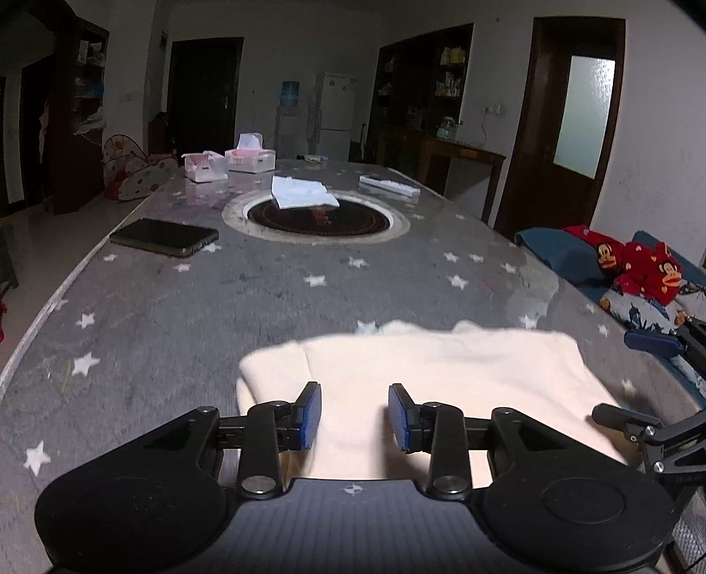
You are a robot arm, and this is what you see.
Range to the spot at pixel (375, 470)? No need to be exact. Spell it out.
fourteen centimetres
Range to the spot at pixel (338, 231)? No need to be exact. Spell it out.
forty-eight centimetres
Range to the spot at pixel (302, 289)? No need to be exact. Spell it out.
thirty-two centimetres
Range to the spot at pixel (177, 471)? No need to be exact. Spell it out.
six centimetres
